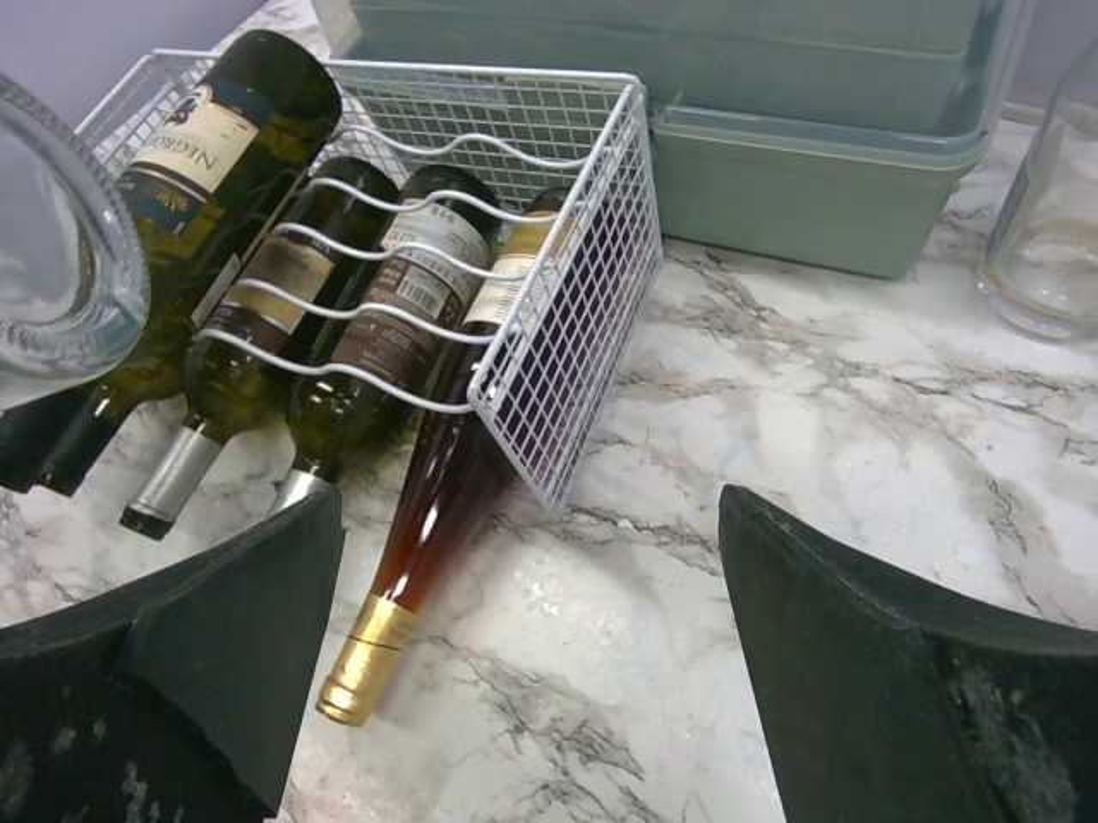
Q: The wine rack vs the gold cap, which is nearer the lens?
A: The gold cap.
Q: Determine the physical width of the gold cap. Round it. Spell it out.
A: Three centimetres.
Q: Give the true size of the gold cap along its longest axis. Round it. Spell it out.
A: Six centimetres.
